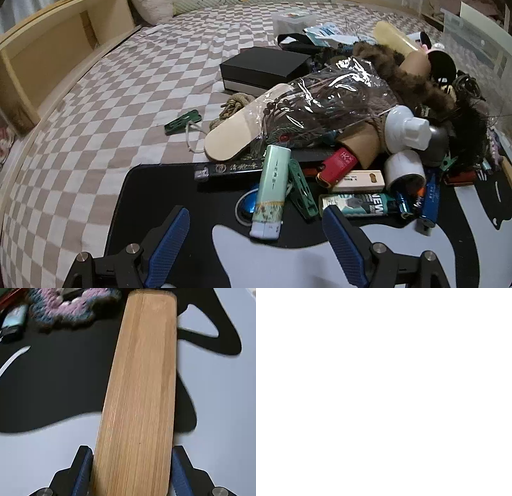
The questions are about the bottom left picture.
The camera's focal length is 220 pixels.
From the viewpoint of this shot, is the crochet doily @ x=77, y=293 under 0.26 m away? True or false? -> True
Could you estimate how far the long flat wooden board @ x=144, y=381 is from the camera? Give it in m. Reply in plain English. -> The distance between the lens and the long flat wooden board @ x=144, y=381 is 0.134 m.
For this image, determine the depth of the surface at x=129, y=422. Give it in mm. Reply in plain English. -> Seen from the camera, the surface at x=129, y=422 lies at a depth of 122 mm.
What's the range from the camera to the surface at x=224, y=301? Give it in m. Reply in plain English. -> From where the picture was taken, the surface at x=224, y=301 is about 0.180 m away.
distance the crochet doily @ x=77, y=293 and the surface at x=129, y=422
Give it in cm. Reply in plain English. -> From the crochet doily @ x=77, y=293 to the surface at x=129, y=422 it is 14.1 cm.
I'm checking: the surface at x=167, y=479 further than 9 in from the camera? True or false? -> False
